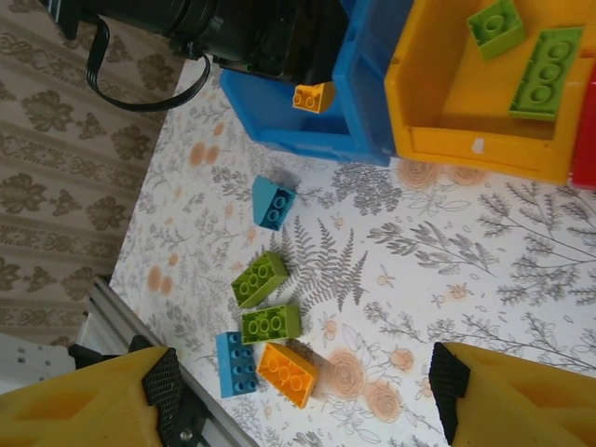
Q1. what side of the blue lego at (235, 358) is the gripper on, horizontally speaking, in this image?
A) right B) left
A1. A

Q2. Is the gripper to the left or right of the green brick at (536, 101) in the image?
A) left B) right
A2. A

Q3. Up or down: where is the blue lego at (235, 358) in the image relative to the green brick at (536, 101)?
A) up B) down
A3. B

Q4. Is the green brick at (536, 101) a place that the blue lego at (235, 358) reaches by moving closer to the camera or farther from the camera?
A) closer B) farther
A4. A

